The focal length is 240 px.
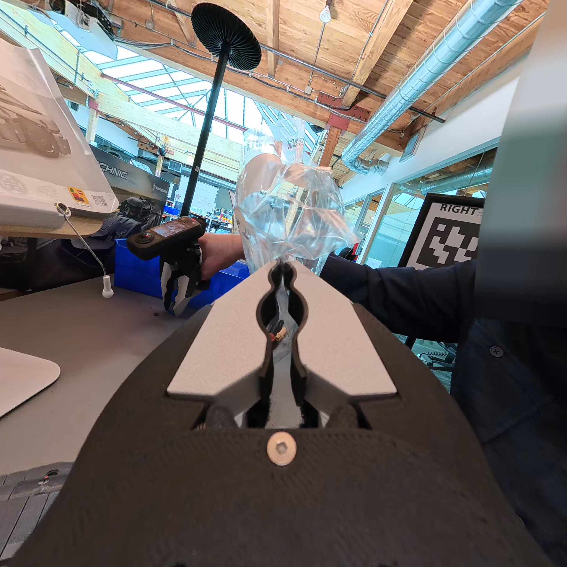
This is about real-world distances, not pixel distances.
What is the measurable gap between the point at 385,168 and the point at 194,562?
17.935ft

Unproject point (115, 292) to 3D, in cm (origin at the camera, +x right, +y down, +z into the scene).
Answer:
(-34.8, 1.8, 49.4)

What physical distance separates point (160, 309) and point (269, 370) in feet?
1.577

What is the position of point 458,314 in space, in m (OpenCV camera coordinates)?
(0.293, 0.052, 0.400)

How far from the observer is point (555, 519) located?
0.213m

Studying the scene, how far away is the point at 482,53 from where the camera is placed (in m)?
2.526

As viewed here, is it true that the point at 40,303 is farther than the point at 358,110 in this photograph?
No

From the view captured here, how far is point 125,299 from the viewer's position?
0.477 meters

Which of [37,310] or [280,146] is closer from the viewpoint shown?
[280,146]

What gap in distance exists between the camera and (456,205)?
0.702 m

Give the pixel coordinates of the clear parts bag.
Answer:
(288, 208)

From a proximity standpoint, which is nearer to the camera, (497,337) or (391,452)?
(391,452)

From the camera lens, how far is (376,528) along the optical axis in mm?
40

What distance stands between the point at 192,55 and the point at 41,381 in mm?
5128

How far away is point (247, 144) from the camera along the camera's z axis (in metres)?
0.147

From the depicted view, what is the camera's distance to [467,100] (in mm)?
2784

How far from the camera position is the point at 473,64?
8.779 feet

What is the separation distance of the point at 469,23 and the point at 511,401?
8.083ft
